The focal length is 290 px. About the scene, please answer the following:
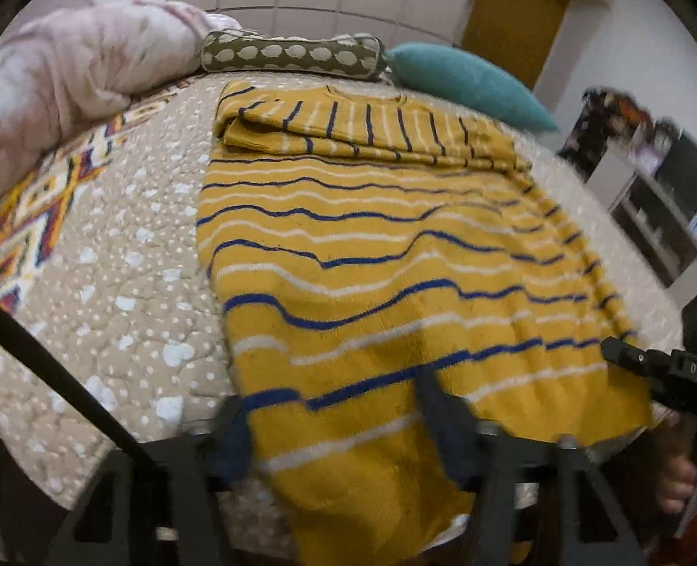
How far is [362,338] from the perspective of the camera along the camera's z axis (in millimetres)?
119

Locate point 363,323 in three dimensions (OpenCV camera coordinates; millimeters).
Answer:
(6, 17, 123)

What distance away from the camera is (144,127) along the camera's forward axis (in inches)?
8.60

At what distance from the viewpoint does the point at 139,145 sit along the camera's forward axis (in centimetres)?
19.1

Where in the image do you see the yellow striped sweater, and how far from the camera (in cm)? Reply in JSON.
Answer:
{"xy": [371, 272], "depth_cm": 14.6}

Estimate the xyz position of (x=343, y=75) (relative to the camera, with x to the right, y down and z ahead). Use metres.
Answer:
(-0.009, -0.461, 0.524)

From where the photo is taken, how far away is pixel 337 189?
0.190m

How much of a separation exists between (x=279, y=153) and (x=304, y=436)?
0.648 feet

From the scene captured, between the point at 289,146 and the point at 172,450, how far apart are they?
21.2 centimetres

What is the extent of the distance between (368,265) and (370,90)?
17.17 inches

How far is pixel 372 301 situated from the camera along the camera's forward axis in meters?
0.133

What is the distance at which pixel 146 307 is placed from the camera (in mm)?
97

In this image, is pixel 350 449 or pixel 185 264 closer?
pixel 350 449

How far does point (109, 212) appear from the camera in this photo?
129 millimetres

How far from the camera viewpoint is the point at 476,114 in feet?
1.627

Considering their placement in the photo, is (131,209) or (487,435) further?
(131,209)

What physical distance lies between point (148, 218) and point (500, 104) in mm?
709

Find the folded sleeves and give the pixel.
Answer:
[357, 127]

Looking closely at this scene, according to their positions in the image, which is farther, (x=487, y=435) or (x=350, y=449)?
(x=350, y=449)

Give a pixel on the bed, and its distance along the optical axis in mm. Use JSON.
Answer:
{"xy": [127, 263], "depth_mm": 107}
